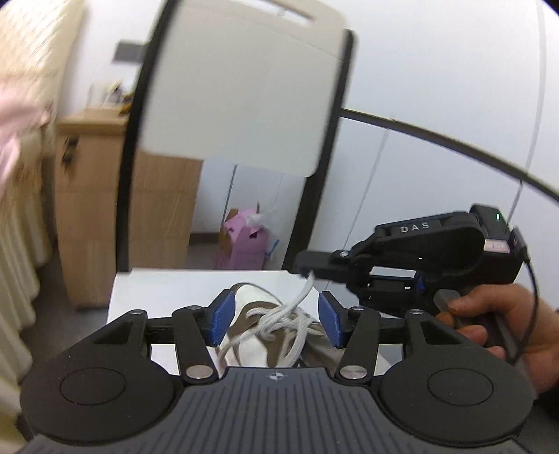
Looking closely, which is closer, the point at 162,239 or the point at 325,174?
the point at 325,174

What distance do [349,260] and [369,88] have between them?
0.615 m

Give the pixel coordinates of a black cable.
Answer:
(534, 295)

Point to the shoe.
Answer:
(255, 335)

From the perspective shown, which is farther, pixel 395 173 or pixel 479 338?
pixel 395 173

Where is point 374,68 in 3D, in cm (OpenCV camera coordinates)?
(27.2, -45.4, 57.8)

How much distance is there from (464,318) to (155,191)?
2.245 ft

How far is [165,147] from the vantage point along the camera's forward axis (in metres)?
0.332

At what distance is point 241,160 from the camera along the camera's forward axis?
0.390 meters

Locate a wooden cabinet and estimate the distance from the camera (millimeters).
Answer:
(94,210), 553 millimeters

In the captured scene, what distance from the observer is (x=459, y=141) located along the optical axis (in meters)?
0.429

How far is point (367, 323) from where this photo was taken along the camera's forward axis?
8.7cm

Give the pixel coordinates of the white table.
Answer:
[168, 290]

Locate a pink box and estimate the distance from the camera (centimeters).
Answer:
(241, 241), 90.4 centimeters

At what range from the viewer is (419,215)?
0.524 metres

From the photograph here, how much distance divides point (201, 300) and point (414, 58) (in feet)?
2.341

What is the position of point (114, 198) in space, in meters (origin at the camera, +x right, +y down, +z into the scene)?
(-0.410, -0.089, 0.574)

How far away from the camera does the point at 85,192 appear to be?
51.8 cm

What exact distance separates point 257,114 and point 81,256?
0.602 meters

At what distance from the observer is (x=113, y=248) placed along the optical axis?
2.062 ft

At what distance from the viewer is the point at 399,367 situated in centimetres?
5.8

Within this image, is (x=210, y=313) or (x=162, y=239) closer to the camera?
(x=210, y=313)
